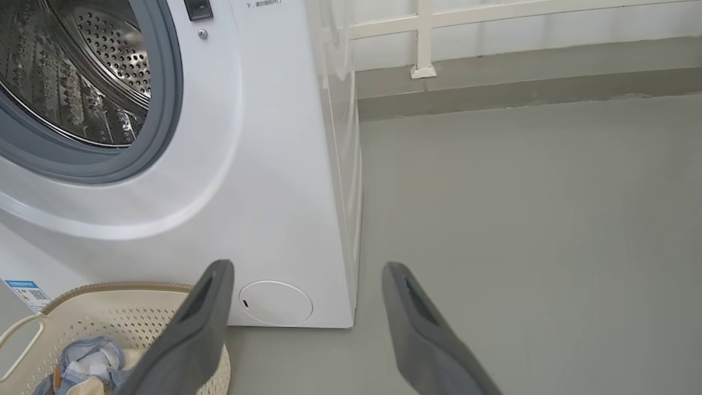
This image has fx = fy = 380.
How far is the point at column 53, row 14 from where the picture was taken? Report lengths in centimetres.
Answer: 51.6
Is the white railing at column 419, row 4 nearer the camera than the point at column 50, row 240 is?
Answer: No.
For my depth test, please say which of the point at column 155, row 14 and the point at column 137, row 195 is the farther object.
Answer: point at column 137, row 195
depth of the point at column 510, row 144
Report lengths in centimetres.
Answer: 94.7
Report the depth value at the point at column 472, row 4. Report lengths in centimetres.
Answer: 108.7
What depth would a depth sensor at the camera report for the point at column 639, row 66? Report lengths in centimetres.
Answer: 104.0
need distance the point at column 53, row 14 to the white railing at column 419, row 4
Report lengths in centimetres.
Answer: 85.8
